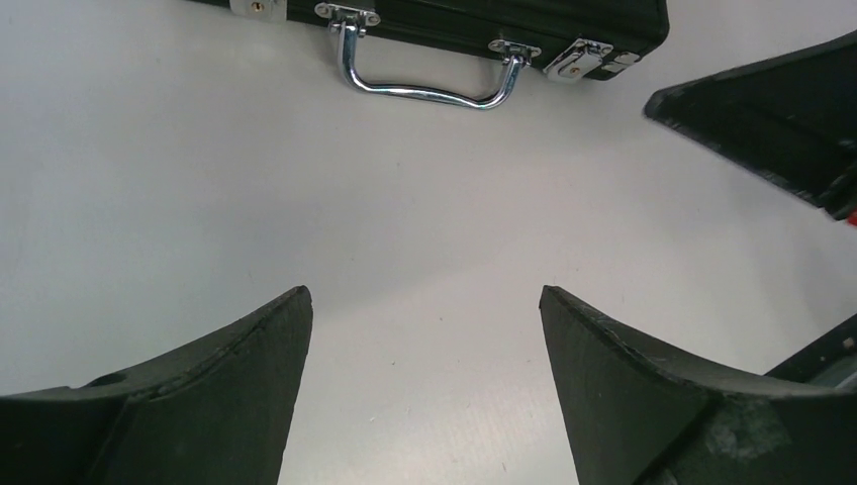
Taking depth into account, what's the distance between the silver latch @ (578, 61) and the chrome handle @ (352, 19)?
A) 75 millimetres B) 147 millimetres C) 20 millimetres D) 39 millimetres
B

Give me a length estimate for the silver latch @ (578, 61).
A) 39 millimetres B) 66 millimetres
A

